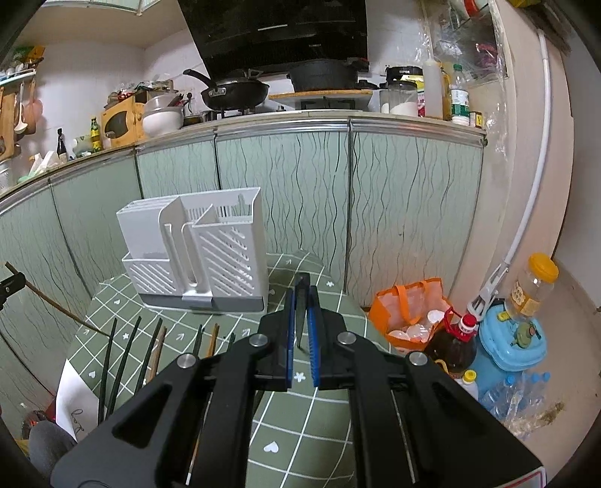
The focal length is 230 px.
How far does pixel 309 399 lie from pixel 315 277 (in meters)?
0.247

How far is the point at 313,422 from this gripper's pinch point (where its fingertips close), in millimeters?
177

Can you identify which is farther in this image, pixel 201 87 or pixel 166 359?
pixel 201 87

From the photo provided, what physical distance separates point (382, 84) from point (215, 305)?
3.629ft

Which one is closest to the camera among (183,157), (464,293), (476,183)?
(476,183)

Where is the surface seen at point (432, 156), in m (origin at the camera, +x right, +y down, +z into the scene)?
(0.396, -0.248, 0.565)

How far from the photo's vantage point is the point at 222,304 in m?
0.344

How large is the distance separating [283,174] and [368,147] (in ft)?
0.904

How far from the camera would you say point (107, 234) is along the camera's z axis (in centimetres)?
71.0

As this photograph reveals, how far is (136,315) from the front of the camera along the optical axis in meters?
0.334

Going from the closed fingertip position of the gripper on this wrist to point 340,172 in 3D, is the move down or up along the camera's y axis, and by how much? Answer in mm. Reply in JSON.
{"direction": "up", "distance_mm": 240}

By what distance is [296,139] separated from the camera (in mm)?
651

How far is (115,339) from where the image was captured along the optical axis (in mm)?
274

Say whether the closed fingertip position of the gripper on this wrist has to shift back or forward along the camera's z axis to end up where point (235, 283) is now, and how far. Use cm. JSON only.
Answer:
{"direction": "forward", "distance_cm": 19.7}

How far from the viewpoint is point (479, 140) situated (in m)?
0.501

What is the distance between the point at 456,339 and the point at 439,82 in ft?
2.516

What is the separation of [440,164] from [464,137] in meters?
0.129

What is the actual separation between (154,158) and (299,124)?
0.617m

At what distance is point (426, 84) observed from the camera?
0.546 meters

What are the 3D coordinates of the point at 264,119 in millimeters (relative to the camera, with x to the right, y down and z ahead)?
(-105, -379, 646)

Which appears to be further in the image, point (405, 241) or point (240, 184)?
point (240, 184)

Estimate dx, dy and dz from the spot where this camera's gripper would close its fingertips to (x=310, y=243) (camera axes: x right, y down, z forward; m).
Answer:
(0.041, -0.028, 0.669)

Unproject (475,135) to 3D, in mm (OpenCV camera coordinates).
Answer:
(549, -324, 498)

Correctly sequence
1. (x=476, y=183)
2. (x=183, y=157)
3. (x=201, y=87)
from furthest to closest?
1. (x=201, y=87)
2. (x=183, y=157)
3. (x=476, y=183)

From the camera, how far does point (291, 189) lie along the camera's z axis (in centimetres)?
72.8

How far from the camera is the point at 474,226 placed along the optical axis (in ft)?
1.984

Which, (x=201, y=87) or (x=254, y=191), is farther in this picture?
(x=201, y=87)
